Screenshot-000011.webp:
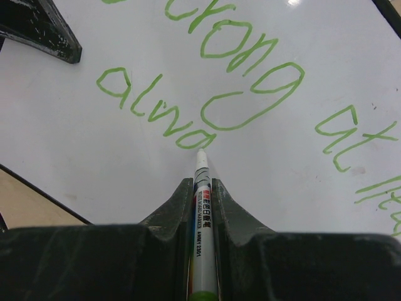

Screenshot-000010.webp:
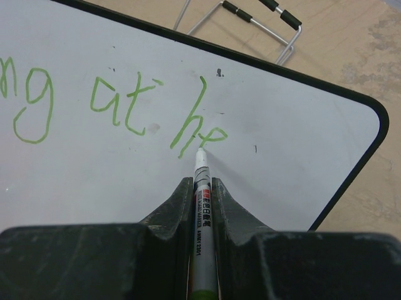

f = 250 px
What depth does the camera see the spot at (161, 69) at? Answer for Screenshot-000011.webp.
16.7 cm
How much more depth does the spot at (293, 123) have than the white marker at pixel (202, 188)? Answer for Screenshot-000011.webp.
3.4 cm
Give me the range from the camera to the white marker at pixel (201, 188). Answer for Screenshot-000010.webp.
13.2 cm
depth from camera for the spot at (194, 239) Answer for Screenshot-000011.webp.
9.9 cm
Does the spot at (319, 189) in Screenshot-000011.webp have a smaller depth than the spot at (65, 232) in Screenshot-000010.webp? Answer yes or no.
No
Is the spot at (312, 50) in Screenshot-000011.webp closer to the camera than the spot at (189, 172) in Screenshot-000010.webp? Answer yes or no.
Yes
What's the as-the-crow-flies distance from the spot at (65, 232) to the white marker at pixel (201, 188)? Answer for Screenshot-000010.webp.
10.0 cm
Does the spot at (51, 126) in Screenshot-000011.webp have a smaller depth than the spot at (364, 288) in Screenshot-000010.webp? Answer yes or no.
No
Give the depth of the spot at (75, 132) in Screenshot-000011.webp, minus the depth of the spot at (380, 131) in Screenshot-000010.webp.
3.2 cm
